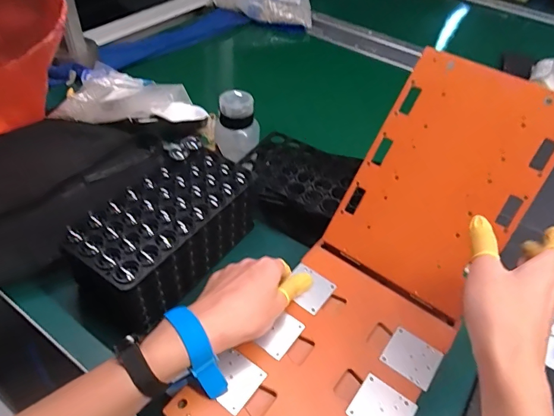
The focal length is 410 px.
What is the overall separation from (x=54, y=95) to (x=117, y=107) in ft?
0.641

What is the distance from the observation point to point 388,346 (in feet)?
1.298

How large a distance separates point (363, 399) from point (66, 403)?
237 millimetres

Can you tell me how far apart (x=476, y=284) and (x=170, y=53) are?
755mm

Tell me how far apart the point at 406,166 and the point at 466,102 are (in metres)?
0.083

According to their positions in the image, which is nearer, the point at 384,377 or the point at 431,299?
the point at 384,377

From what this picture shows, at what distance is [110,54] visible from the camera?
801 mm

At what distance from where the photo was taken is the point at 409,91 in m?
0.442

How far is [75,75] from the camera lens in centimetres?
71.9

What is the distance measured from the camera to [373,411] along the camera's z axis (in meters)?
0.353

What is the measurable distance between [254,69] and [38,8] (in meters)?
0.489

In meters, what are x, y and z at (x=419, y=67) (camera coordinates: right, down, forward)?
(0.150, -0.147, 0.434)

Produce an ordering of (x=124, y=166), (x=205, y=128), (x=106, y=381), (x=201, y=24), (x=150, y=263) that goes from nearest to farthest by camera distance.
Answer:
(x=106, y=381) < (x=150, y=263) < (x=124, y=166) < (x=205, y=128) < (x=201, y=24)

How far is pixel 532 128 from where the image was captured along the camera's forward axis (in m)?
0.388

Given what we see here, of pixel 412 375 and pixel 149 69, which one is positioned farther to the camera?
pixel 149 69

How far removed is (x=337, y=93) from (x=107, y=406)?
2.723 ft

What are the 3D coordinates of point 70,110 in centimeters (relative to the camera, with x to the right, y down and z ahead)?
(-31.5, -14.8, 63.3)

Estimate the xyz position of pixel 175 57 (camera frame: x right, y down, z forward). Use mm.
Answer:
(-212, -315, 868)

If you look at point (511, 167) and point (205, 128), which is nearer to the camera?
point (511, 167)

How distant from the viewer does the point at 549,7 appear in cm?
117.3

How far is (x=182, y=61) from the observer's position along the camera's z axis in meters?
0.890

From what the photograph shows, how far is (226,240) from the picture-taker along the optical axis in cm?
48.6

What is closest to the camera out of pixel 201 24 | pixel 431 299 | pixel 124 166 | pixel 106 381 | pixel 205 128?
pixel 106 381
